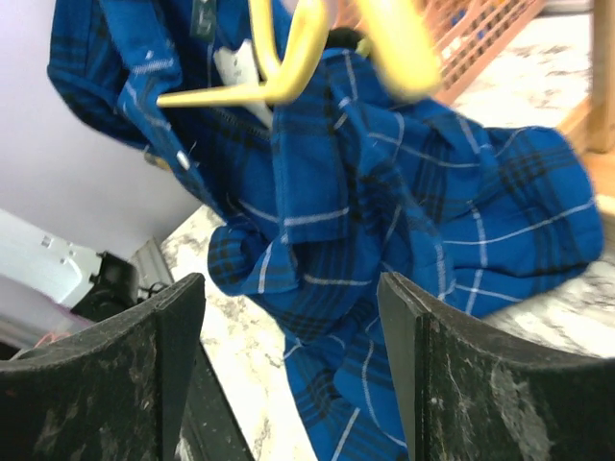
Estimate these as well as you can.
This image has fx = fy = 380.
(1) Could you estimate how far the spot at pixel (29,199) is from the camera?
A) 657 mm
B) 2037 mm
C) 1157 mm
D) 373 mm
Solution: A)
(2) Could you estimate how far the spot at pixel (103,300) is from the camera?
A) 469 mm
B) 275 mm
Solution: A)
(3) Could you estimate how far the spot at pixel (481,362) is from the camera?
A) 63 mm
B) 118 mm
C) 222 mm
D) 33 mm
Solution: A)
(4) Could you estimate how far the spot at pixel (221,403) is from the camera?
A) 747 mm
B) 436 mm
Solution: B)
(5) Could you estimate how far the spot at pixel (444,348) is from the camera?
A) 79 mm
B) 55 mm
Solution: A)
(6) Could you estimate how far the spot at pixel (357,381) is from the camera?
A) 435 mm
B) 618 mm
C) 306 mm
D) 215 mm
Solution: C)
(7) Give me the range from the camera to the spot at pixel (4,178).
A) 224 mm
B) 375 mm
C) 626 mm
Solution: C)
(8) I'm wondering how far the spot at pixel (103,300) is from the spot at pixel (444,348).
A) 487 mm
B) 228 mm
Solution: A)
